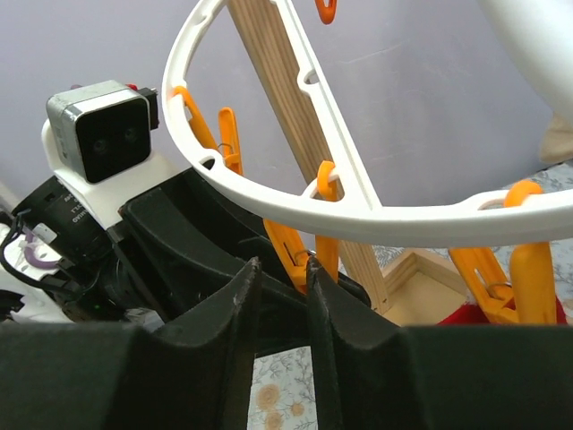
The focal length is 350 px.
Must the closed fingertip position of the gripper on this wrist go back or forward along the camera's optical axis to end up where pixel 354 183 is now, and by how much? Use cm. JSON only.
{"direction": "back", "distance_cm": 3.4}

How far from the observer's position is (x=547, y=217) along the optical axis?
0.085m

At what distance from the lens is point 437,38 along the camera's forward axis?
571 mm

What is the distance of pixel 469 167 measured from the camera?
707 millimetres

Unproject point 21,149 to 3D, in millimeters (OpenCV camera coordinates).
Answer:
(-455, -120, 597)

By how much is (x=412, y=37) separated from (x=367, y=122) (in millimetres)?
151

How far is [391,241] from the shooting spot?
0.108 metres

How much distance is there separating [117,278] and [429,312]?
457 millimetres

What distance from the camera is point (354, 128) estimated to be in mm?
644

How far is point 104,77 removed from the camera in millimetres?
546

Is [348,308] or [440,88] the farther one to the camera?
[440,88]

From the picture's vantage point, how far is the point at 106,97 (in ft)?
0.576

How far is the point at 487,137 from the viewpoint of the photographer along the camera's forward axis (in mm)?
674

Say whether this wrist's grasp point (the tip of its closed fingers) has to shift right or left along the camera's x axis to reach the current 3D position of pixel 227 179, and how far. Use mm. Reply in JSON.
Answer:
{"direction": "left", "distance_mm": 22}

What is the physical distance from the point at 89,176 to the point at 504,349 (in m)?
0.198

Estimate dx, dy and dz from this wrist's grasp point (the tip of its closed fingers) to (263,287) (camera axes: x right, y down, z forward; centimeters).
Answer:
(-0.9, 1.2, 1.4)

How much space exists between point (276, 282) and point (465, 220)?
0.095 m

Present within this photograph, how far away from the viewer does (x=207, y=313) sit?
0.088 m

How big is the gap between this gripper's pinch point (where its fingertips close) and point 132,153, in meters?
0.113

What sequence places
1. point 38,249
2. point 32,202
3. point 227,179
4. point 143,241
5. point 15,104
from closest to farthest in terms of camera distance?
1. point 227,179
2. point 143,241
3. point 32,202
4. point 38,249
5. point 15,104

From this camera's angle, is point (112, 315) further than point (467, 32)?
No

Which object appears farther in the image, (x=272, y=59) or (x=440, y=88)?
(x=440, y=88)

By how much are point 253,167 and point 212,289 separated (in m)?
0.511

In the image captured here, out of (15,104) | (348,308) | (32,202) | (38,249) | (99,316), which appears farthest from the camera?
(15,104)

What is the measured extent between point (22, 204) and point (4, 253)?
0.178 metres

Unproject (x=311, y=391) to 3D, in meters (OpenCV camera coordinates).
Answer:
(0.036, 0.255, 0.519)

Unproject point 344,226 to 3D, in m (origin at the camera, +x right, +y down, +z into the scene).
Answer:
(0.018, 0.002, 0.110)
